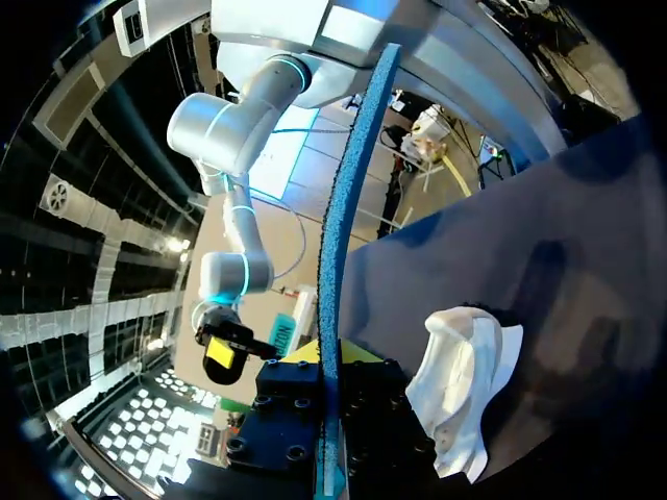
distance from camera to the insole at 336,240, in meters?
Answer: 0.062 meters
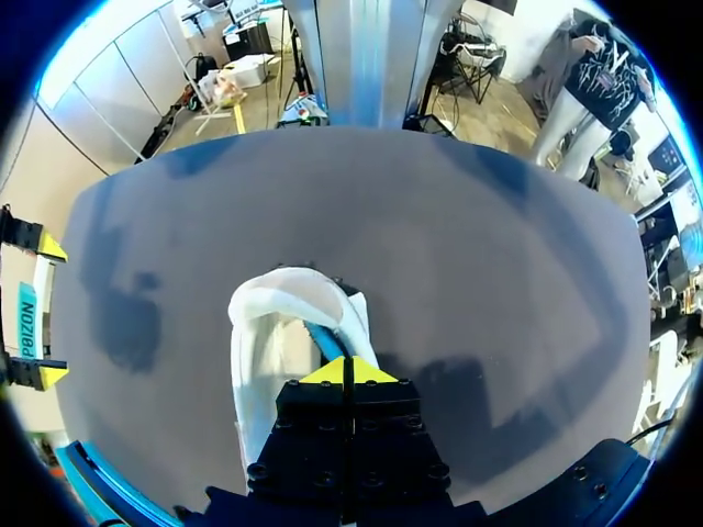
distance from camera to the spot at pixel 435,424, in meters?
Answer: 0.174 meters
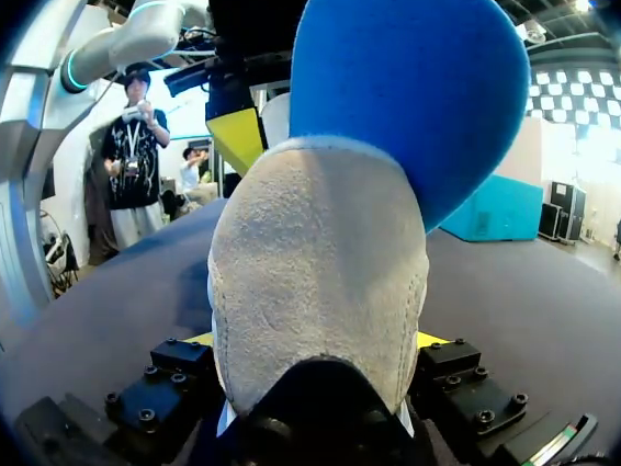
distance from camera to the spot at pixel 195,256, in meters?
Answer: 0.305 meters
